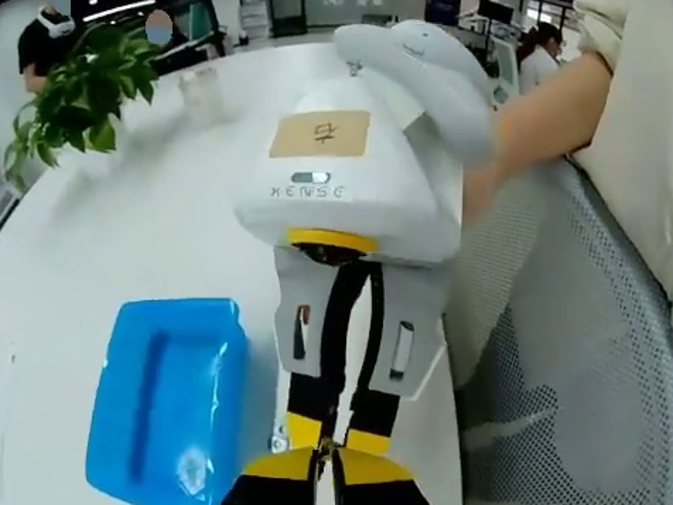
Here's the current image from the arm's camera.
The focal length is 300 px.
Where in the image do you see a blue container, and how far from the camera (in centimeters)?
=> (164, 401), 20.7 cm
